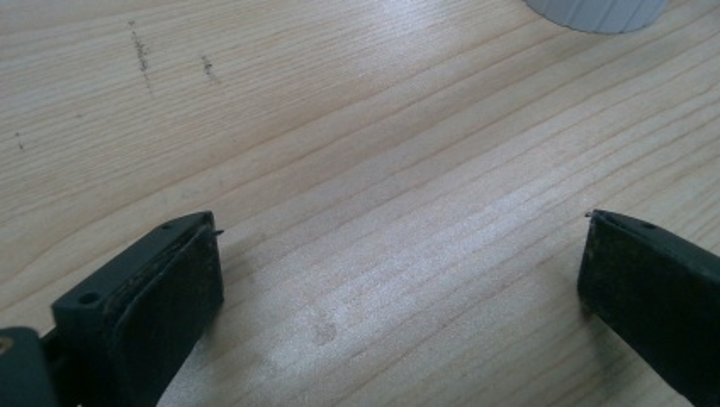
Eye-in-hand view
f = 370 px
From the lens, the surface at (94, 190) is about 4.3 in away.
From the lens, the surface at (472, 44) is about 5.4 in away.
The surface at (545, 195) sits 4.3 in from the camera.
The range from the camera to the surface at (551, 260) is 3.9 in.
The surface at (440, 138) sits 4.6 in from the camera.
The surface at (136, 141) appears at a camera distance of 4.6 in.
